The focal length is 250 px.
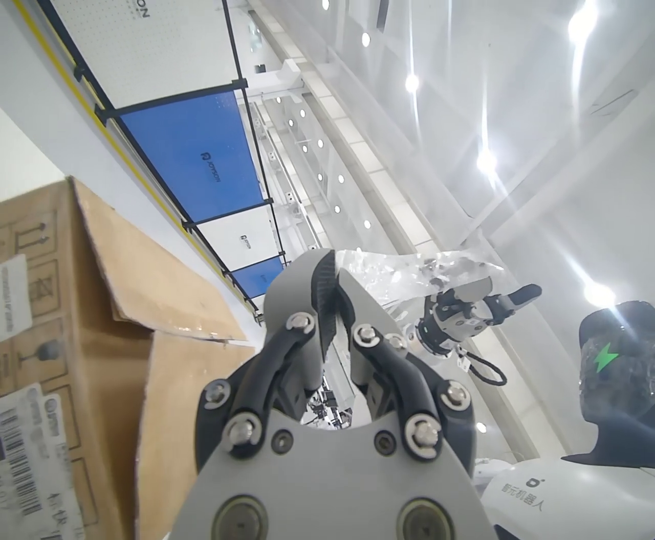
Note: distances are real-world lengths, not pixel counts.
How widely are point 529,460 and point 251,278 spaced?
14.518ft

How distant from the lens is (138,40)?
1464mm

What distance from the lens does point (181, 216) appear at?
112.83 inches

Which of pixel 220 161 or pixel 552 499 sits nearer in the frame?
pixel 552 499

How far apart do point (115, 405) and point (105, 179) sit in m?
2.152

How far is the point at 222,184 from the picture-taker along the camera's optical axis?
8.834 ft

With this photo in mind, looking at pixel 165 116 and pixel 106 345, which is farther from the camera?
pixel 165 116

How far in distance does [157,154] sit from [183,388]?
2790 millimetres

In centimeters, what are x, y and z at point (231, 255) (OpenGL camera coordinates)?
(-156.7, 22.7, -369.7)

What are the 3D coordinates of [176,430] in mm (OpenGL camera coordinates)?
(-100, -102, -148)

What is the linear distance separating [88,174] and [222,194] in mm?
1445

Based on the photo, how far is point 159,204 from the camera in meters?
2.407

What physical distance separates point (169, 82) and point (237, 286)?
321.4 cm

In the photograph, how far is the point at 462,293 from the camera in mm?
284

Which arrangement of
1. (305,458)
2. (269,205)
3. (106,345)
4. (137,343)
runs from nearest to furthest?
(305,458), (106,345), (137,343), (269,205)

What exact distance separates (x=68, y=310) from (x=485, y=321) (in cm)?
40.9

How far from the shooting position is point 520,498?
0.288 metres

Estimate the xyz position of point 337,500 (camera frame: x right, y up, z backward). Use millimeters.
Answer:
(1, -50, -50)

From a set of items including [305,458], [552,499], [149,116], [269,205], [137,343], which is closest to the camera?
[305,458]

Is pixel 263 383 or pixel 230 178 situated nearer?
pixel 263 383

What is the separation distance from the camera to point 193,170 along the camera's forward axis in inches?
95.89

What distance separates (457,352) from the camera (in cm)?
36.2

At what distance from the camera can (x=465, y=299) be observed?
28.8cm
